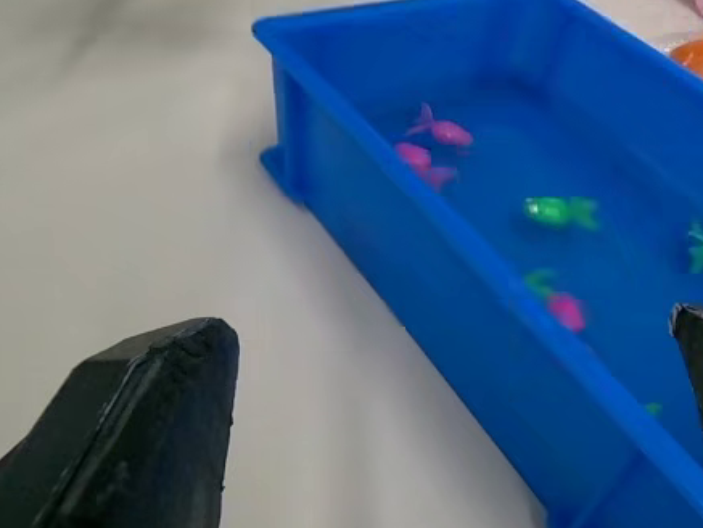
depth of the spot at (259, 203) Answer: 13.0 inches
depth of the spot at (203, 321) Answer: 3.7 inches
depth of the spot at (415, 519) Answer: 8.7 inches
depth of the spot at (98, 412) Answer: 2.5 inches
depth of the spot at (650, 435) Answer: 6.4 inches
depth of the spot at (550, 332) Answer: 7.3 inches
